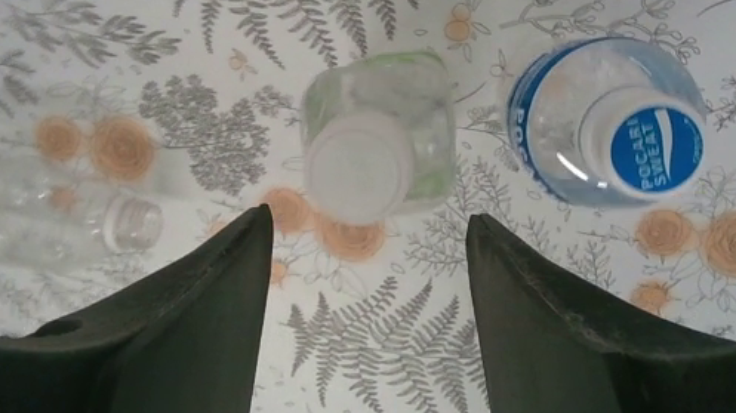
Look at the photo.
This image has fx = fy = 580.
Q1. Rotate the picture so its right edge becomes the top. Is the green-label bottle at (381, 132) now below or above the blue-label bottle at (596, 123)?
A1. below

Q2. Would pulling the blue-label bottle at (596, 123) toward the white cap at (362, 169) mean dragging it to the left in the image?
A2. yes

